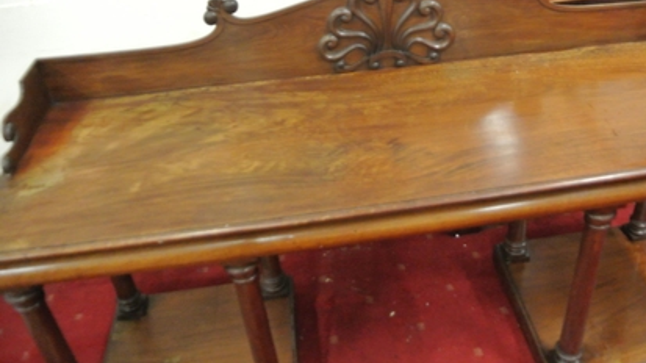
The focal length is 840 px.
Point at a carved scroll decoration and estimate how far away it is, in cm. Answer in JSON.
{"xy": [385, 30], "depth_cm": 248.9}
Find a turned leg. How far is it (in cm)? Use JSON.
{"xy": [581, 293], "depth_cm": 233.2}
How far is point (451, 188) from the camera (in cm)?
203.5
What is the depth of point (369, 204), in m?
2.003
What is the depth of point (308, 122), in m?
2.308
